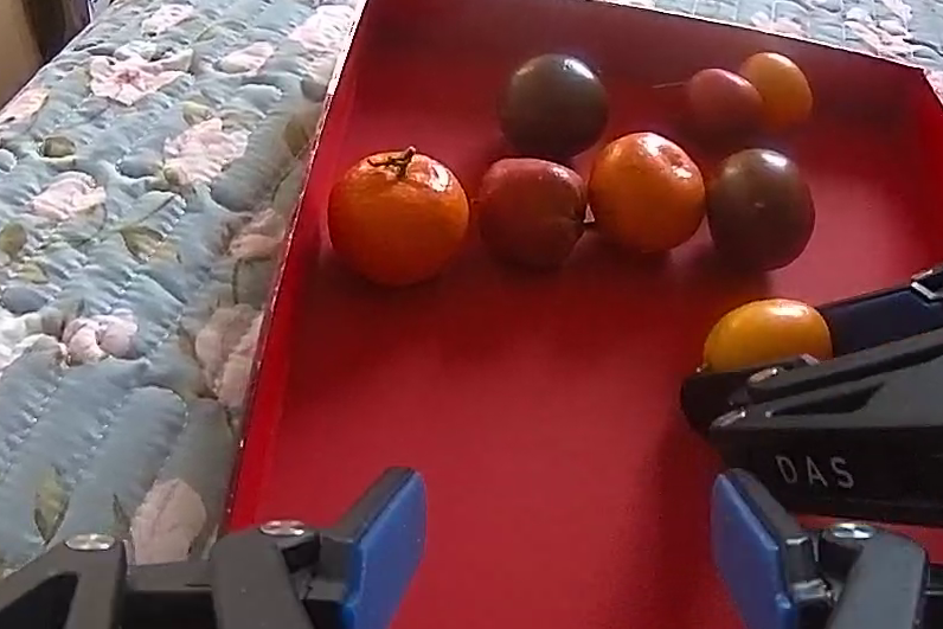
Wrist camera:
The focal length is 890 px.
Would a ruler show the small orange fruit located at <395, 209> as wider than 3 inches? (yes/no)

no

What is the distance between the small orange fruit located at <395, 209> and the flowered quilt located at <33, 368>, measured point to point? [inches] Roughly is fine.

~4 inches

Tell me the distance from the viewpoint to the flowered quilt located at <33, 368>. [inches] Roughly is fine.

~8 inches

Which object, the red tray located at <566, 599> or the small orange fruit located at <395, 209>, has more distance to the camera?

the small orange fruit

